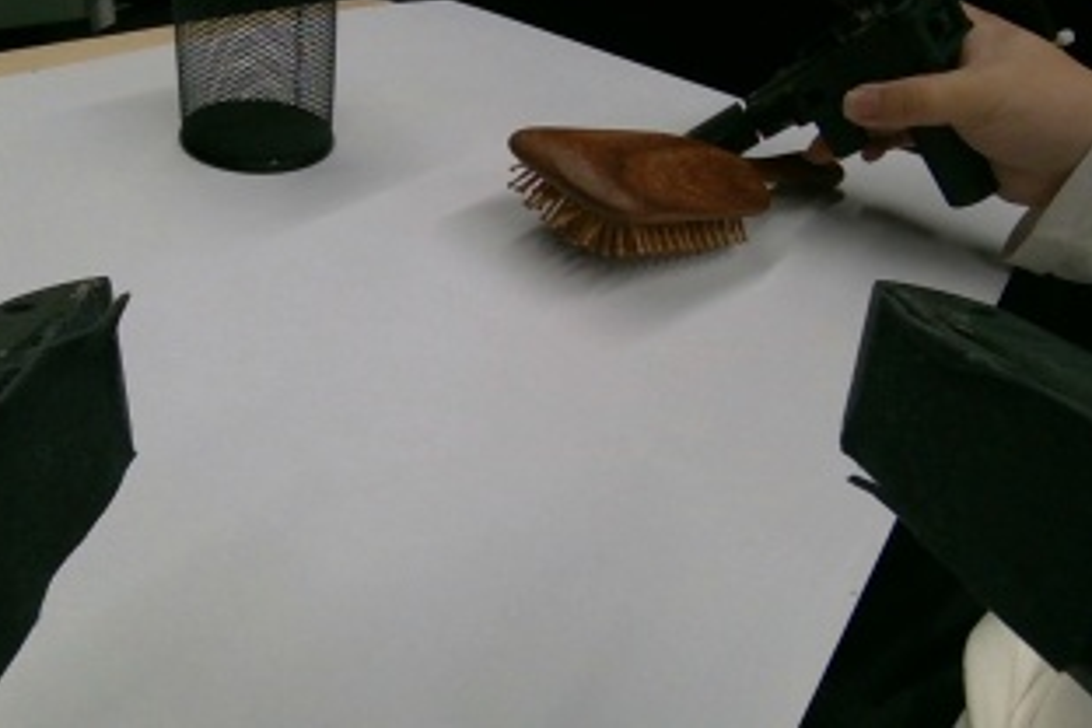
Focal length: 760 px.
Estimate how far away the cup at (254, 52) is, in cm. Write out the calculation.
Real size ≈ 7.6 cm
Opposite edges: (176, 52), (334, 52)
Apparent size = 334 - 176 = 158 px
Depth = focal length * real size / apparent size = 760 * 7.6 / 158 = 36.6 cm
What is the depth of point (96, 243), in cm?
32.4
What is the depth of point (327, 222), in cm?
36.1
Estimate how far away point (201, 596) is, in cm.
19.9
